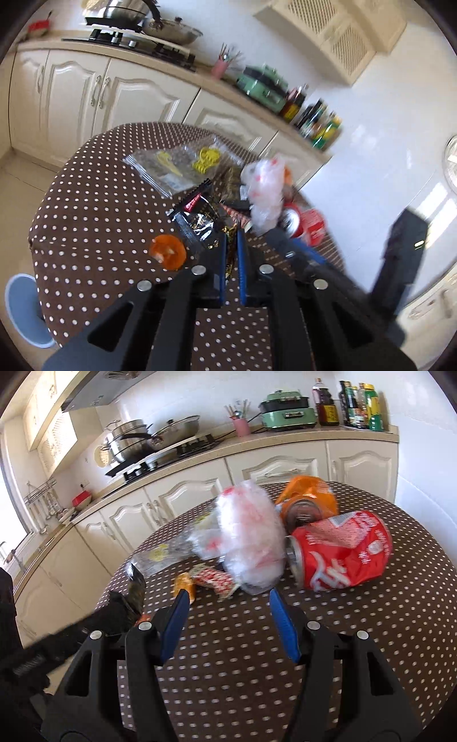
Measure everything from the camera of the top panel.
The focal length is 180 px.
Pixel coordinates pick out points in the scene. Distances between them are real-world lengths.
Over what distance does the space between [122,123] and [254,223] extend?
0.70m

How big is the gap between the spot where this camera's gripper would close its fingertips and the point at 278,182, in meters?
0.14

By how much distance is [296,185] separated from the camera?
1042 millimetres

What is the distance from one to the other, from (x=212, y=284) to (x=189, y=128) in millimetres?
369

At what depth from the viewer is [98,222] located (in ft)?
0.44

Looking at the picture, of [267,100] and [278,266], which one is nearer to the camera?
[278,266]

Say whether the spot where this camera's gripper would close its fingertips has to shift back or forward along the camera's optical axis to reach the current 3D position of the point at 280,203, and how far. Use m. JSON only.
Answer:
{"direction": "forward", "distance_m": 0.116}

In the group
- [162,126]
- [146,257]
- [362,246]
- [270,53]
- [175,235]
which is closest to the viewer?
[146,257]

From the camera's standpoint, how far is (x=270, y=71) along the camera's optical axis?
27.79 inches

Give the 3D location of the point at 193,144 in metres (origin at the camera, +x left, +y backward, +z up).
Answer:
(0.064, -0.297, 0.081)

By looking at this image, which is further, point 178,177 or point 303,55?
point 303,55

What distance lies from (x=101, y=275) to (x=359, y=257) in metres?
0.91

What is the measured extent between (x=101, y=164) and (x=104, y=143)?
51 millimetres

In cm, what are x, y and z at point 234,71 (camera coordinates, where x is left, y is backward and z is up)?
(-3.1, -95.8, 77.6)

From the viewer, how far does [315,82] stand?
1080 mm

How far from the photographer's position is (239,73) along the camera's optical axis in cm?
97.0

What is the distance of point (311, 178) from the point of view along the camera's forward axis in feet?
3.33

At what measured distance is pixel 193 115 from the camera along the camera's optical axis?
0.66 meters

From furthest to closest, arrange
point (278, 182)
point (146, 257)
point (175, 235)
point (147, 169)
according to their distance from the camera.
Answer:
point (278, 182)
point (147, 169)
point (175, 235)
point (146, 257)

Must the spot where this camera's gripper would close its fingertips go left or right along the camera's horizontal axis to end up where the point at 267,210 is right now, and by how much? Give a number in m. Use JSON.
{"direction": "right", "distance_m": 0.051}

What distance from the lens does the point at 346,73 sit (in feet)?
2.48

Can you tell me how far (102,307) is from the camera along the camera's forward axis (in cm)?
8.4

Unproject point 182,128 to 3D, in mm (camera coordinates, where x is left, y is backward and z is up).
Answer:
(104, -365, 140)

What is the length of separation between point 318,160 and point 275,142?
32.3 centimetres

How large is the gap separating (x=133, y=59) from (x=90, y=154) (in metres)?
0.53

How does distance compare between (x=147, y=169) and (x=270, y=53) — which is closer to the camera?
(x=147, y=169)

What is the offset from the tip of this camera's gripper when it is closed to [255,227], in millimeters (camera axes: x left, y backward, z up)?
(-35, -109, -16)
